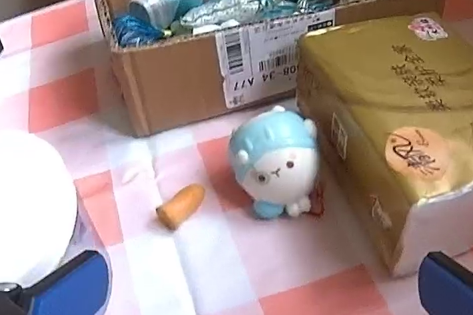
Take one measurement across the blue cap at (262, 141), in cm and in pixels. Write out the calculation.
Real span ≈ 4.4 cm
Edges: (229, 156), (307, 122)
Apparent span = √((307 - 229)² + (156 - 122)²) = 85 px
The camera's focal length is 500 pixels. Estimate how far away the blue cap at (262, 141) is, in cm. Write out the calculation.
Depth = focal length × real span / apparent span = 500 × 4.4 / 85 = 25.9 cm
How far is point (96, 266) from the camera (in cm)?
13.0
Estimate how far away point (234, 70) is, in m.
0.30
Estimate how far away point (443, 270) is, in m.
0.12
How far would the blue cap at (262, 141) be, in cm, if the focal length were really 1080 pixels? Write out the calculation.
Depth = focal length × real span / apparent span = 1080 × 4.4 / 85 = 55.9 cm
